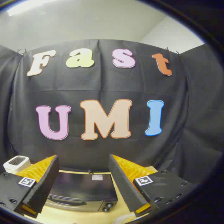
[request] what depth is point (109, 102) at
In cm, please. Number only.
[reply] 70.3
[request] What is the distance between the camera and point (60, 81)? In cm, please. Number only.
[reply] 68.5
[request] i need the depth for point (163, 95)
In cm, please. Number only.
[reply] 76.5
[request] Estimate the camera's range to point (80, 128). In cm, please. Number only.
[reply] 68.0
